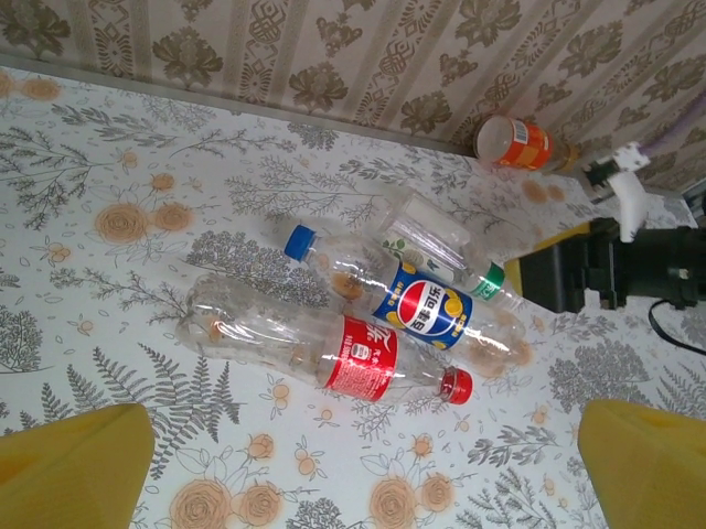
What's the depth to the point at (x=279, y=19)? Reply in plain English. Depth: 41.9 cm.
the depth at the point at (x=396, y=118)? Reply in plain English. 54.8 cm from the camera.
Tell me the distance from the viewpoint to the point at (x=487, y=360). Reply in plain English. 40.8 cm.
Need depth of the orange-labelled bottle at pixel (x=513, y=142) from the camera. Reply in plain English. That's 52.1 cm.
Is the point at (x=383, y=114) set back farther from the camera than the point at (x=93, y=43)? Yes.
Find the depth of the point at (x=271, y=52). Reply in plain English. I'd estimate 45.0 cm.
